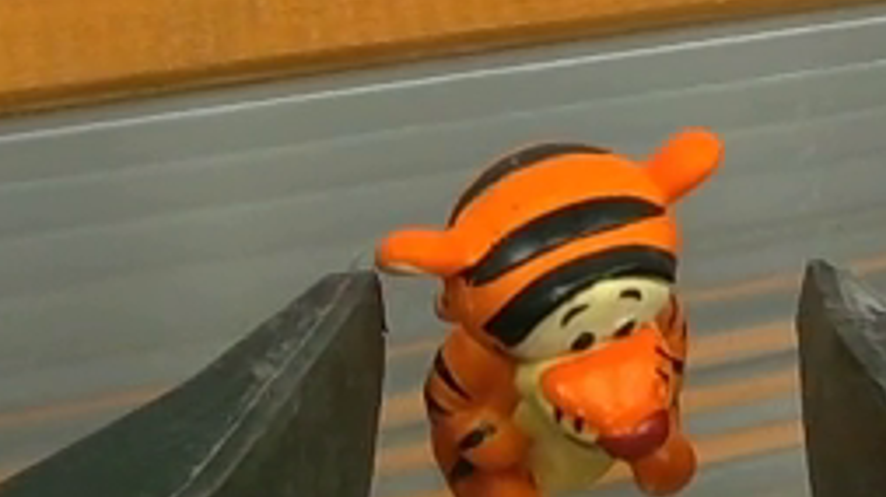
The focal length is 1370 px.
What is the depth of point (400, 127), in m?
0.203
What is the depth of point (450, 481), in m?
0.152
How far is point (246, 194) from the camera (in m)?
0.190
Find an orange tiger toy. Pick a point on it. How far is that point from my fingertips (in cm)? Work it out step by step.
Where the fingertips would meet: at (583, 304), depth ≈ 14.9 cm
Orange tiger toy: at (551, 386), depth ≈ 12.7 cm
Ahead = object depth - fingertip depth = 12.7 - 14.9 = -2.2 cm
Right of the fingertips ≈ -0.3 cm
Down from the fingertips ≈ 0.5 cm
Straight-line distance = sqrt(ahead^2 + right^2 + down^2) = sqrt((-2.2)^2 + (-0.3)^2 + 0.5^2) = 2.3 cm
